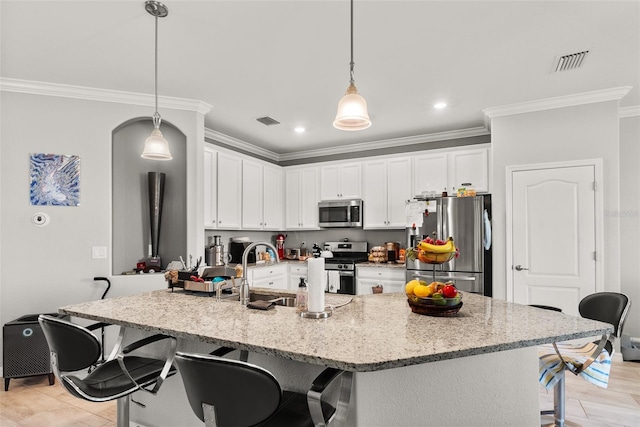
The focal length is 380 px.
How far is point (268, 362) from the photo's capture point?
180 cm

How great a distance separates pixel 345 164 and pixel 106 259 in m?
3.31

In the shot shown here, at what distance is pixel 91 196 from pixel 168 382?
2.16 meters

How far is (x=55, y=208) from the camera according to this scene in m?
3.39

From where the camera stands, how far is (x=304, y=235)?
6.12 metres

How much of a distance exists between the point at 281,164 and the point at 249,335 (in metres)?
4.99

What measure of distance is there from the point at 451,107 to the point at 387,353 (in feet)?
11.3

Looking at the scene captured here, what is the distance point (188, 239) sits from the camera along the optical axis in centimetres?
379

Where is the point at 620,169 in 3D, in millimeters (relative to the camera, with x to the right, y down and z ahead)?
(3243, -475, 4066)

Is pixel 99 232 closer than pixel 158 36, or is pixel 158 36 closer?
pixel 158 36

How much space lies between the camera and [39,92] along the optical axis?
3.37 m

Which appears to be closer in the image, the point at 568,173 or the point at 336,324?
the point at 336,324

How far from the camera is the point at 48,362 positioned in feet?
10.2

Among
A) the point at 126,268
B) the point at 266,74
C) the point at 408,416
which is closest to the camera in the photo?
the point at 408,416

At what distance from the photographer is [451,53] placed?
2.85 m

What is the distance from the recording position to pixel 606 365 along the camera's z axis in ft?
6.84

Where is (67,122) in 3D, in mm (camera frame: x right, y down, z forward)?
(-2321, -836, 3463)

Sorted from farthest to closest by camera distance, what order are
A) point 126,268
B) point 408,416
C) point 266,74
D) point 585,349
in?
point 126,268 > point 266,74 > point 585,349 > point 408,416

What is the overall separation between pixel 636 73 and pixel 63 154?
507cm

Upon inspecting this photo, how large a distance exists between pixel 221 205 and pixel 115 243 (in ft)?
4.25

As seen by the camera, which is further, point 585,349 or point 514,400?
point 585,349

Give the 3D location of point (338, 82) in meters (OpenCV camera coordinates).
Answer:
(0.17, -1.17, 3.37)

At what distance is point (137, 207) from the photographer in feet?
12.8
